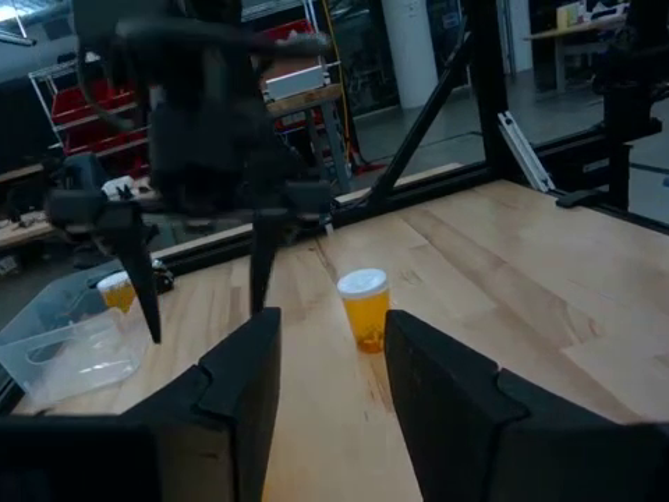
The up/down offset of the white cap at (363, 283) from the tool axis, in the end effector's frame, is 10.5 cm down.
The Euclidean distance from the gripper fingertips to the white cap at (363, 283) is 29.5 cm.
